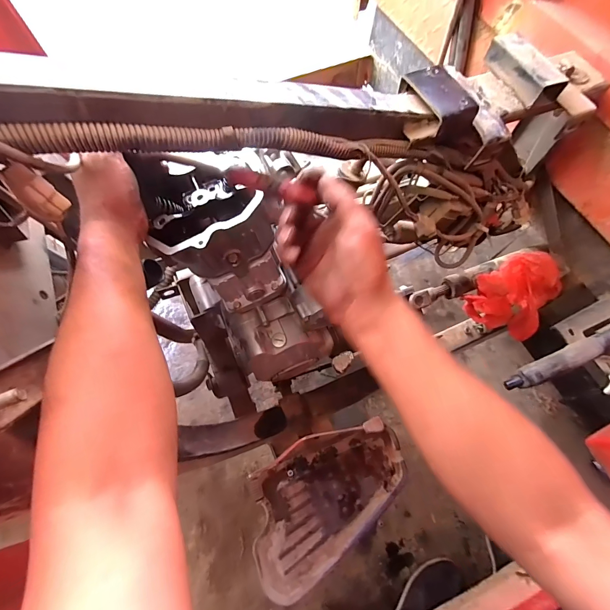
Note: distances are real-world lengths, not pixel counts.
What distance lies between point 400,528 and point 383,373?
738 mm

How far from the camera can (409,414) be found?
304 millimetres

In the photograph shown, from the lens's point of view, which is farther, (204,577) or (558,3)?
(204,577)

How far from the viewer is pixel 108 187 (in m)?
0.317

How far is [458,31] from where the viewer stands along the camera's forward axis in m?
0.619

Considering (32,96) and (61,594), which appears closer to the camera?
(61,594)

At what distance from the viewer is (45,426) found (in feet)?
0.749

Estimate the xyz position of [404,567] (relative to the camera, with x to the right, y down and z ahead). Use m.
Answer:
(0.245, 0.642, 0.790)

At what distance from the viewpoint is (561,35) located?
1.641 feet

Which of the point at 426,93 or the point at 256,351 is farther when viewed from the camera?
the point at 256,351

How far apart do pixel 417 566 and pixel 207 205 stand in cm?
94.2

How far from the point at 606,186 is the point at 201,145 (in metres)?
0.589

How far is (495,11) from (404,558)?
1.151m

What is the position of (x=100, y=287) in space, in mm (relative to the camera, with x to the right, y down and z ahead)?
(-178, -15, 293)

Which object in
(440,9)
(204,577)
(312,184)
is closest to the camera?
(312,184)

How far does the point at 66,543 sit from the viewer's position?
0.601ft

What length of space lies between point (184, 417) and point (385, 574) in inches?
25.19

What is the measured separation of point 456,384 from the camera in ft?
0.934

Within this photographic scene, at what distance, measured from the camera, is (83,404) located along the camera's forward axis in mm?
229

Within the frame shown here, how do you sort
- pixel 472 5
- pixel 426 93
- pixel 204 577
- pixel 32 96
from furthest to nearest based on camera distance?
pixel 204 577 → pixel 472 5 → pixel 426 93 → pixel 32 96

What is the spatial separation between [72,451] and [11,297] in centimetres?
15.8

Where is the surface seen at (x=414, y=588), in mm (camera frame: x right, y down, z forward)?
(260, 674, 765)

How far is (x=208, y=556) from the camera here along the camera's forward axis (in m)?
0.782
